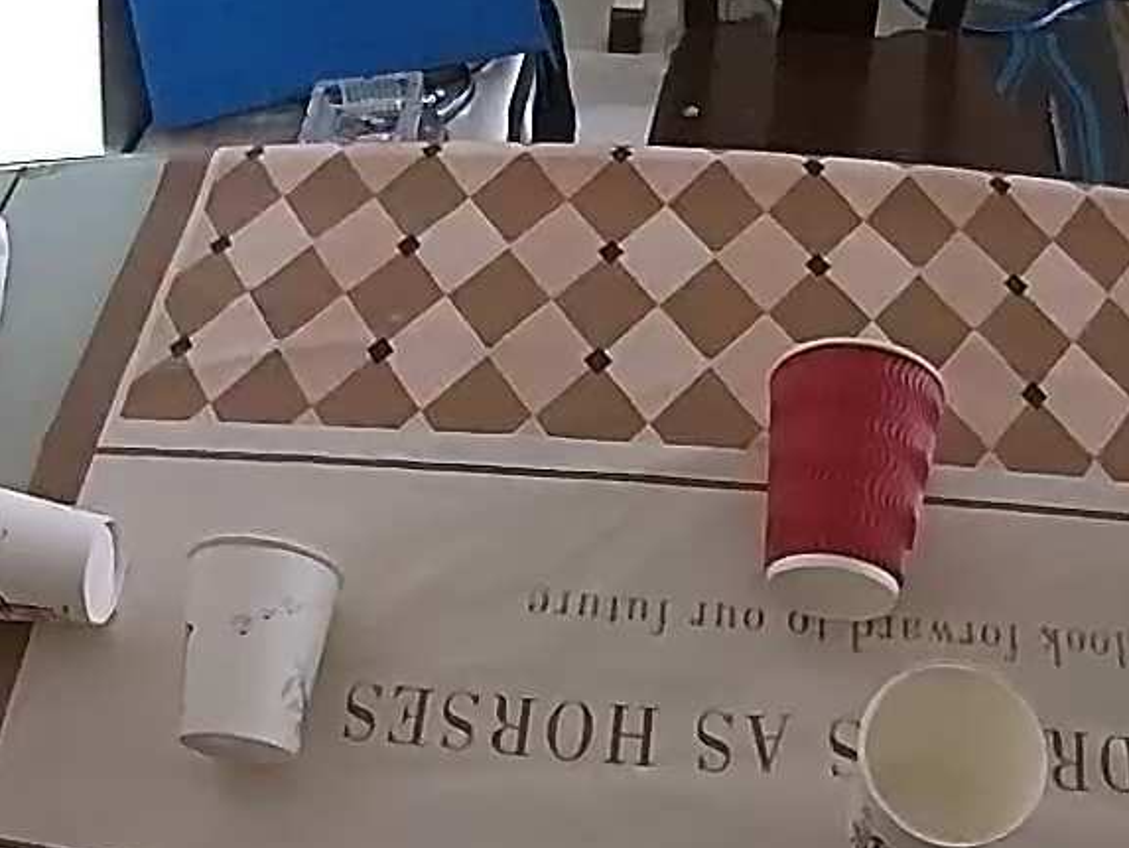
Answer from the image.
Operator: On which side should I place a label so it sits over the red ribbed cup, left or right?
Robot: right
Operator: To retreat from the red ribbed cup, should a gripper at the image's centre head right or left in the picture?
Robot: left
